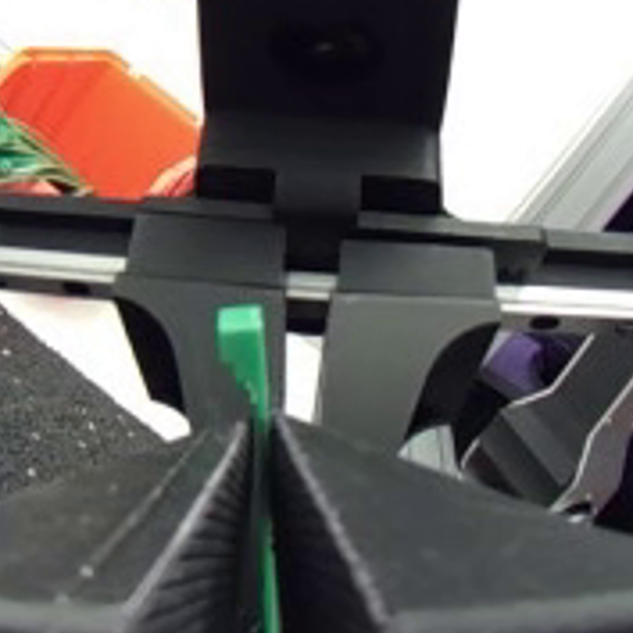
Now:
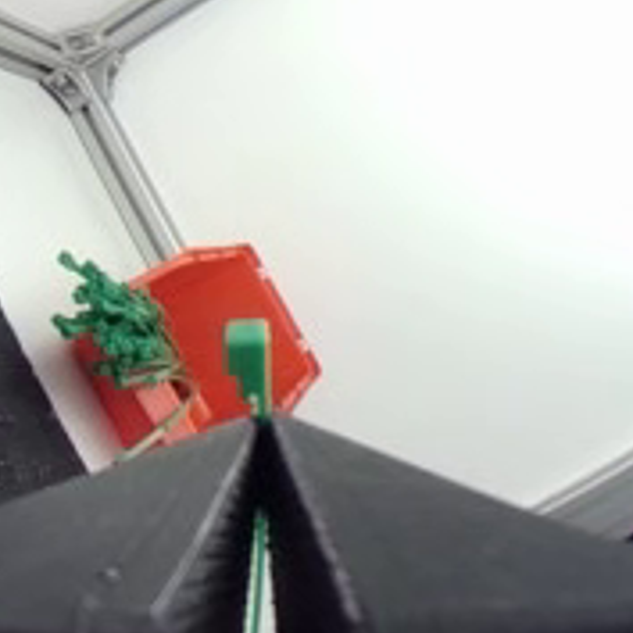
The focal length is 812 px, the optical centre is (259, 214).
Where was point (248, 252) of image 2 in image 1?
[110, 56]
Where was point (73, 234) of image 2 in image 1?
out of view
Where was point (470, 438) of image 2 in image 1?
hidden
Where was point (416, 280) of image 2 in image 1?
hidden
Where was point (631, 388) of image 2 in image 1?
[560, 53]
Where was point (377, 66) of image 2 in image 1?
out of view
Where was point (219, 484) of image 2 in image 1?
on the gripper
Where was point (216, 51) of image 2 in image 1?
out of view
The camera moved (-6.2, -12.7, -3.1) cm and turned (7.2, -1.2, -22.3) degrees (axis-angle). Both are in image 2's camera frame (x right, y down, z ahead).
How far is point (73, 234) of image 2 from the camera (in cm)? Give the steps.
Same point in image 1: out of view, so can't triangulate
Depth: about 74.2 cm
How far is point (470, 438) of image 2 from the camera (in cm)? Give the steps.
Same point in image 1: hidden, so can't triangulate
Depth: about 84.6 cm
